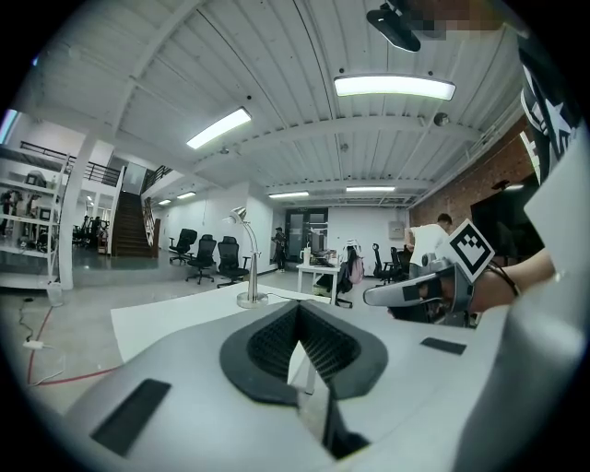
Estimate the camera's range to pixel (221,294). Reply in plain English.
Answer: Pixel (221,294) appears at a camera distance of 2.2 feet.
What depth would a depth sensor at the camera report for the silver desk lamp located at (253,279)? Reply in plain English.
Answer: By my estimate, the silver desk lamp located at (253,279) is 2.0 feet from the camera.
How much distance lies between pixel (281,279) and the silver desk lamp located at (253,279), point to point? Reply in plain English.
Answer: From pixel (281,279) to the silver desk lamp located at (253,279) it is 12.1 feet.
